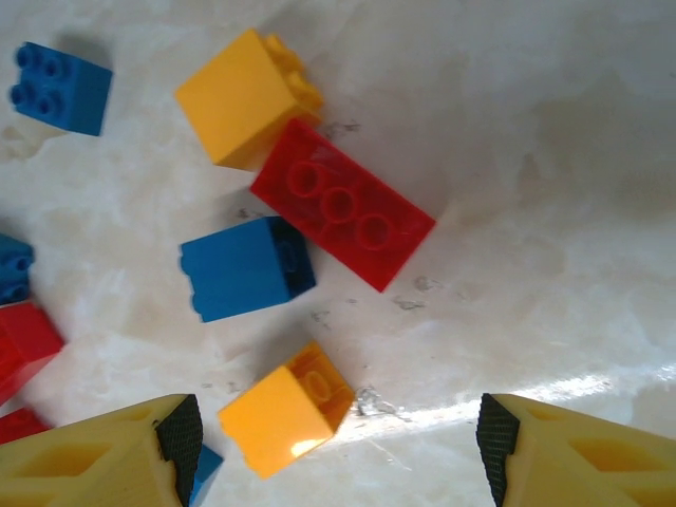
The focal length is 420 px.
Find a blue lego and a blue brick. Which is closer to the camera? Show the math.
Blue lego: pixel (59, 90), depth ≈ 17.9 cm
Blue brick: pixel (15, 252), depth ≈ 20.9 cm
Comparison: 17.9 < 20.9
Closer: blue lego
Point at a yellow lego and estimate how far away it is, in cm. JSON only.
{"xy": [238, 102], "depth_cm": 14.4}
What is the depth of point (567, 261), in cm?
15.0
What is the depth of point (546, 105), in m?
0.147
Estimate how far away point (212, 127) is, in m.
0.148
